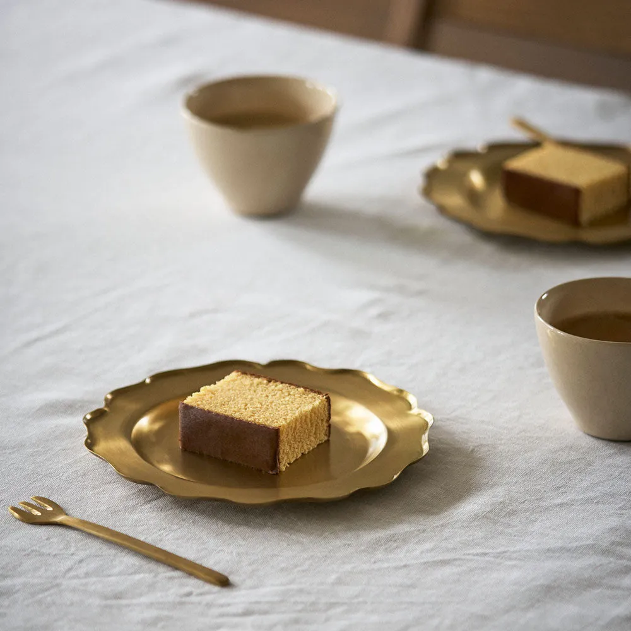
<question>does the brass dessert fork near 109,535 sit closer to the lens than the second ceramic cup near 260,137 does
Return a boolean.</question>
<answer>true</answer>
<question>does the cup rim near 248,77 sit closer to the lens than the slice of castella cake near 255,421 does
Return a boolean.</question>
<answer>false</answer>
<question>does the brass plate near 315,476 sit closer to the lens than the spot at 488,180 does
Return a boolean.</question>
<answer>true</answer>
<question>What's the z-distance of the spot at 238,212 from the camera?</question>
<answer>103.4 centimeters</answer>
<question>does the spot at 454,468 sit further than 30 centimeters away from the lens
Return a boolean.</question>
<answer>true</answer>
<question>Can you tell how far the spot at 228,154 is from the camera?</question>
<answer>99.0 centimeters</answer>
